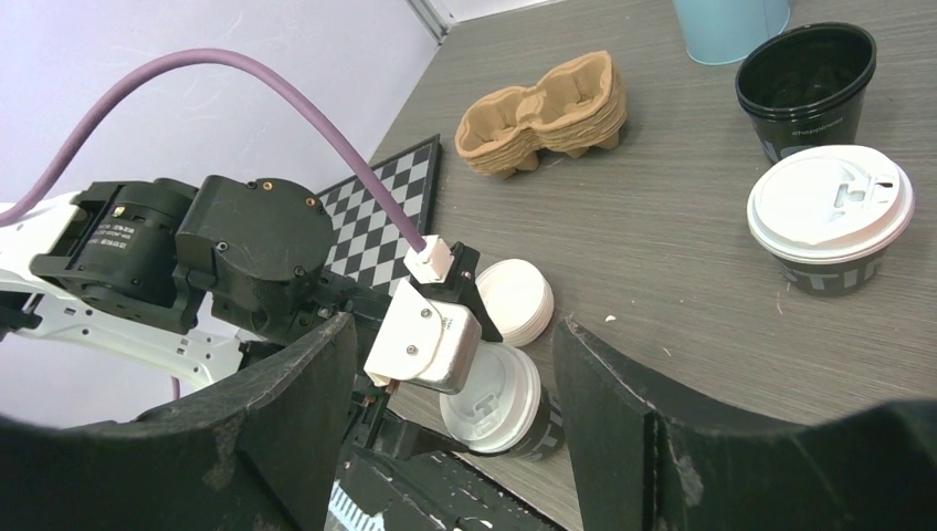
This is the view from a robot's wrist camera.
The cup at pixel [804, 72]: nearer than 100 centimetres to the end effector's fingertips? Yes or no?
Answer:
Yes
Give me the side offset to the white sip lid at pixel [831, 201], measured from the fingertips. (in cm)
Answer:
Right: 24.6 centimetres
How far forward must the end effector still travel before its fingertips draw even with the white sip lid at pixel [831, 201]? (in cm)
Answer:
15.2 centimetres
